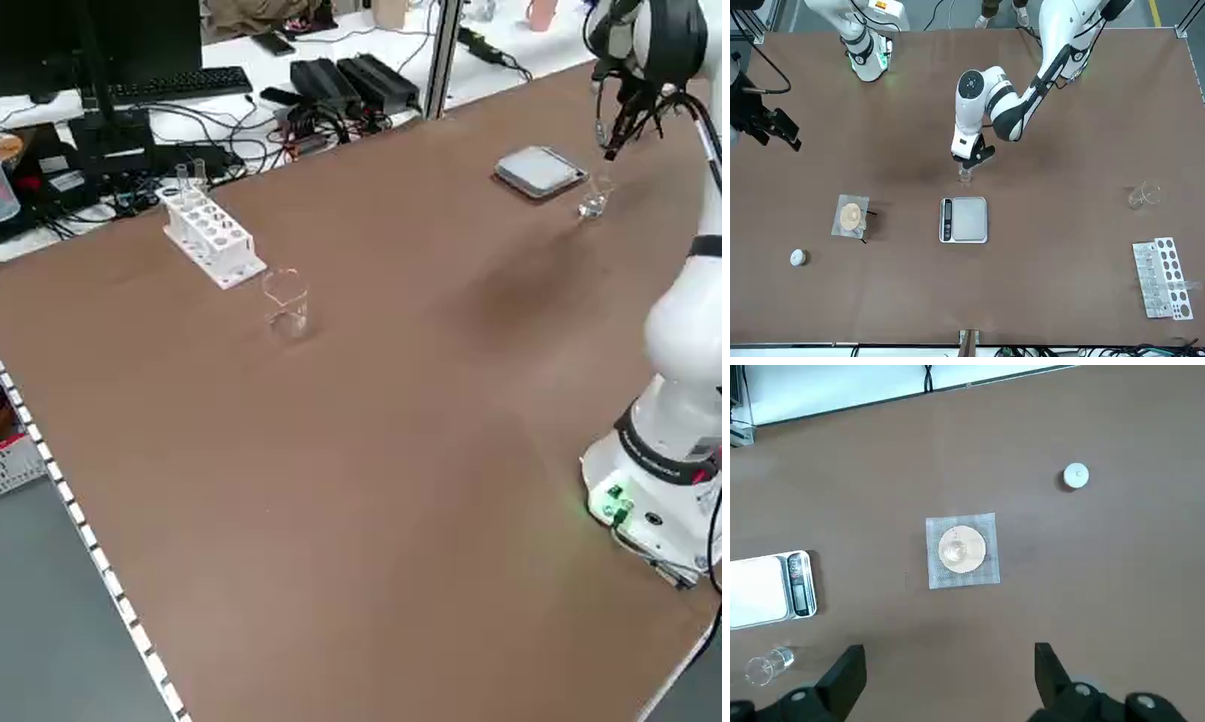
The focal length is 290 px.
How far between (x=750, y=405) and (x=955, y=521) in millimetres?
591

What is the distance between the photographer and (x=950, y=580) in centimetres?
51.4

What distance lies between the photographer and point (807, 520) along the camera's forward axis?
65.3cm

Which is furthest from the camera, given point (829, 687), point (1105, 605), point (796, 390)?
point (796, 390)

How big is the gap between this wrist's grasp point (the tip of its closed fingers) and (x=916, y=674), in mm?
547

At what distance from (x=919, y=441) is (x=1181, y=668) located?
0.752 metres

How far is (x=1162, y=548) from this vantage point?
0.616 m

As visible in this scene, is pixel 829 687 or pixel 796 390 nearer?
pixel 829 687

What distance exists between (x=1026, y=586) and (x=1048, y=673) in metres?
0.527

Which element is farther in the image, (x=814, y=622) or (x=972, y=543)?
(x=814, y=622)

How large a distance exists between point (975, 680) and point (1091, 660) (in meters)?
0.256

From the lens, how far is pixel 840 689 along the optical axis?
0.368 feet

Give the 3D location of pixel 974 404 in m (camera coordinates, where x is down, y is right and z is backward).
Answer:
(-0.313, 0.014, -0.640)

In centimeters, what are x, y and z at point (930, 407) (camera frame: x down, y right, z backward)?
(-31.0, -8.7, -64.5)

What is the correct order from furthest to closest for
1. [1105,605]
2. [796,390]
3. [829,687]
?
[796,390] → [1105,605] → [829,687]

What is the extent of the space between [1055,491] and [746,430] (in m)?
0.718

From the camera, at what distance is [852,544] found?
0.648m

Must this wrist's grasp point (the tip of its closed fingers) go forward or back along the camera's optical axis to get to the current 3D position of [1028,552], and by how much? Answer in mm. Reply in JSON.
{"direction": "forward", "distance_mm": 474}

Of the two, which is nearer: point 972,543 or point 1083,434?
point 972,543

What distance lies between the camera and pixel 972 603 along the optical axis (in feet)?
2.081

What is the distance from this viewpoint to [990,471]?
2.087 feet

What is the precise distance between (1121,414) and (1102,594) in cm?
39.5

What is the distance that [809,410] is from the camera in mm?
668

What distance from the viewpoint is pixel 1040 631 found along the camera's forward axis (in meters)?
0.626

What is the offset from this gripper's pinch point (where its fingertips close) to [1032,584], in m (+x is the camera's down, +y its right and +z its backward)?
(0.031, 0.147, -0.473)

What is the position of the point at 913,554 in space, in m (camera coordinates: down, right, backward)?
(0.021, -0.122, -0.641)

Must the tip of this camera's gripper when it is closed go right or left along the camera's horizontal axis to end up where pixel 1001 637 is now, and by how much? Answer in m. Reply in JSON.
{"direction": "right", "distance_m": 0.080}
